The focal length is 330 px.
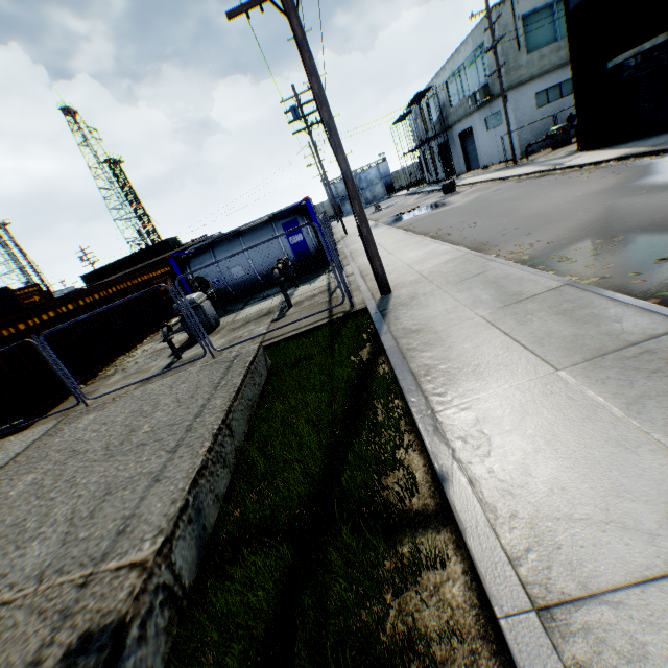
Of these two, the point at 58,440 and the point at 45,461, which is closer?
the point at 45,461

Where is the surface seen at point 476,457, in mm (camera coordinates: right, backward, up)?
(1213, -2844, -1053)

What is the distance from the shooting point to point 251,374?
218 inches

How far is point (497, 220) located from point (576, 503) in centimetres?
1112

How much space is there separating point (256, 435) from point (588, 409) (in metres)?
3.69

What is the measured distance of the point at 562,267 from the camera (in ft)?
19.9

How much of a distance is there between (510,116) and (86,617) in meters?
33.1

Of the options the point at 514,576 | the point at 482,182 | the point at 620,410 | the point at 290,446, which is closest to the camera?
the point at 514,576

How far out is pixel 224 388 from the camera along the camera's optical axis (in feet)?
16.5

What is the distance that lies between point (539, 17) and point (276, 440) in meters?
33.3

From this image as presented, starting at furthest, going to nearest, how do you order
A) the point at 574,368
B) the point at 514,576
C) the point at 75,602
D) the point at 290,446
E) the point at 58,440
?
1. the point at 58,440
2. the point at 290,446
3. the point at 574,368
4. the point at 75,602
5. the point at 514,576

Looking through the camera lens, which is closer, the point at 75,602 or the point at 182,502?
the point at 75,602

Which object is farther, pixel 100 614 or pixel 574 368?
pixel 574 368

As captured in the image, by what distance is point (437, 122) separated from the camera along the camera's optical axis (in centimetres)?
3812

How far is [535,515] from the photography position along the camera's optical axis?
7.39ft

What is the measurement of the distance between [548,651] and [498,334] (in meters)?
3.41

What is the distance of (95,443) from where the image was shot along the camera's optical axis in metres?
5.04

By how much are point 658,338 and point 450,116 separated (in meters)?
39.5

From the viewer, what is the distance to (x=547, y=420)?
2916 mm

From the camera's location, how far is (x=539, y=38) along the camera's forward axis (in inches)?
920

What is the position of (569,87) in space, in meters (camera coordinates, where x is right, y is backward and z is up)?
(17.26, -24.50, 18.11)

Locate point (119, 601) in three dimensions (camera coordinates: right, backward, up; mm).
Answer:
(-1460, -2273, -1822)

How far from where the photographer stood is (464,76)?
29547mm
